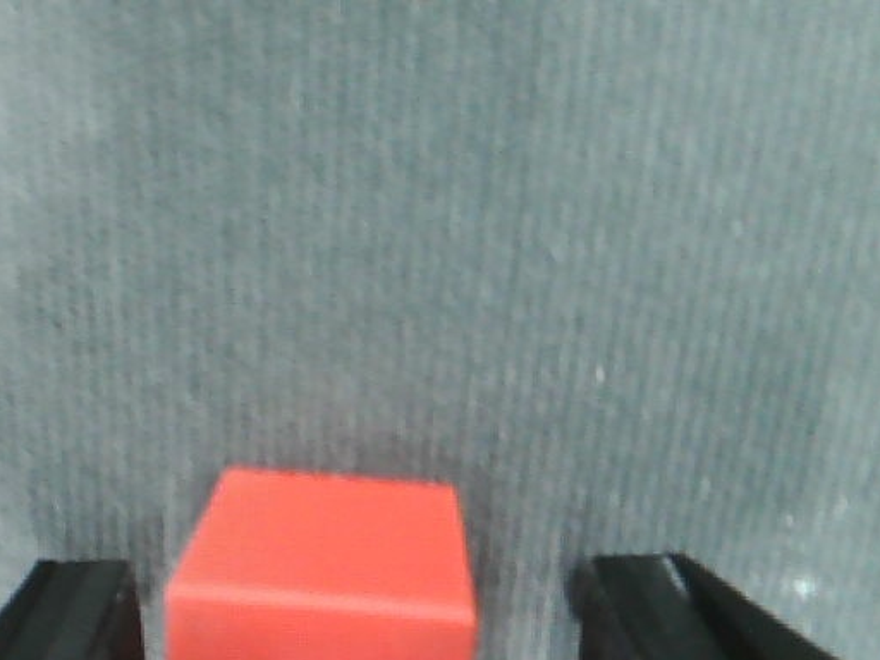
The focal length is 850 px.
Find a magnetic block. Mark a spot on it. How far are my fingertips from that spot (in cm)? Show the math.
Where the fingertips would meet: pixel (351, 594), depth: about 12.0 cm
Magnetic block: pixel (322, 614), depth: about 8.9 cm
Forward = object depth - fingertip depth = 8.9 - 12.0 = -3.1 cm
Right of the fingertips: about -0.3 cm
Down from the fingertips: about -0.6 cm
Distance = sqrt(forward^2 + right^2 + down^2) = sqrt((-3.1)^2 + (-0.3)^2 + (-0.6)^2) = 3.2 cm
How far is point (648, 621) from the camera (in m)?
0.104
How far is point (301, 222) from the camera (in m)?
0.103
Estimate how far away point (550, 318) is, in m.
0.105
